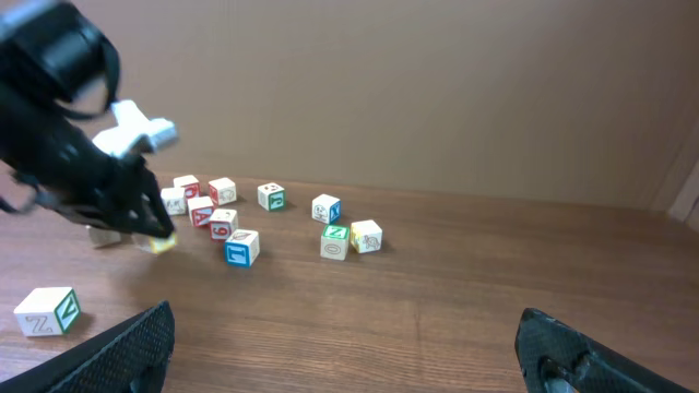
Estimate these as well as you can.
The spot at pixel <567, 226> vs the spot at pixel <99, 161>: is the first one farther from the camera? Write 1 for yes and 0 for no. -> 1
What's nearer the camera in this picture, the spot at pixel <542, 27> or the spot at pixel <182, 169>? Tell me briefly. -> That's the spot at pixel <542, 27>.
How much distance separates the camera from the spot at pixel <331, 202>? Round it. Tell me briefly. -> Roughly 51 centimeters.
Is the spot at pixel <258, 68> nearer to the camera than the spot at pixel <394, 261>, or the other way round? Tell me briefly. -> That would be the spot at pixel <394, 261>.
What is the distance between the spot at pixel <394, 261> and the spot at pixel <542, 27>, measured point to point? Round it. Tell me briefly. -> Best guess: 41 centimeters.
